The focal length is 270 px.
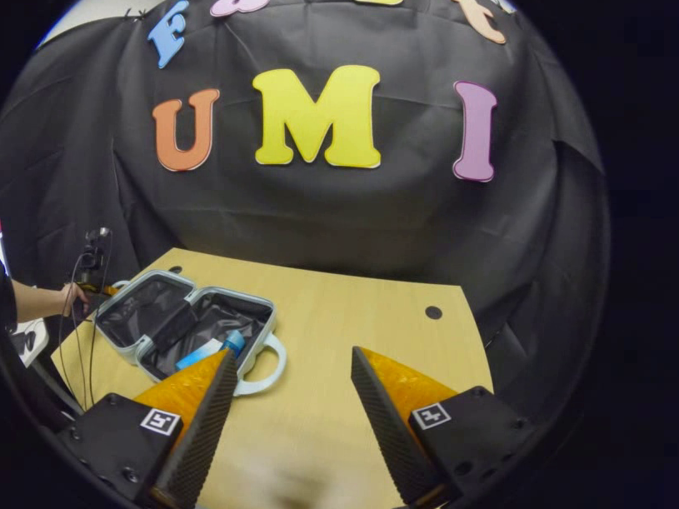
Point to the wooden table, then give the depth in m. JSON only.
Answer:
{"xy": [346, 309], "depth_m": 0.678}

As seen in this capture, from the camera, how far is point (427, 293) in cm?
76.2

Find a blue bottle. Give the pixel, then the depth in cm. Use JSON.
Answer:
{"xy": [234, 342], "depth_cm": 47.6}

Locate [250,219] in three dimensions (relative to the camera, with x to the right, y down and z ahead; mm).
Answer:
(-282, -126, 794)

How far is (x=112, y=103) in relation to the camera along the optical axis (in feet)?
1.822

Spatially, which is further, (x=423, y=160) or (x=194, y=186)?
(x=194, y=186)

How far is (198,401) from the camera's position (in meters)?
0.086

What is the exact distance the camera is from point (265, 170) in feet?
2.307

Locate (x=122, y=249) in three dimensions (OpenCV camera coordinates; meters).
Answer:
(-0.855, -0.010, 0.786)

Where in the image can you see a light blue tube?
[199,354]

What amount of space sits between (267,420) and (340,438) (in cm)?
13.5

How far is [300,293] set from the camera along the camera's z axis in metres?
0.725

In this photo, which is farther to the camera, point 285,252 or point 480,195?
point 285,252

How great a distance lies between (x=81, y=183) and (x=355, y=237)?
100.6 cm

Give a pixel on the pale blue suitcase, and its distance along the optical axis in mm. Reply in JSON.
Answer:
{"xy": [149, 336], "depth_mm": 411}

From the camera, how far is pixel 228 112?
63.1 cm

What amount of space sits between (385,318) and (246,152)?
65.9 cm

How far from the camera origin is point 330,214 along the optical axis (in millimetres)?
751

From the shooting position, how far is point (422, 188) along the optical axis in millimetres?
680

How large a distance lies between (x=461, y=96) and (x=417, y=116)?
15.5cm
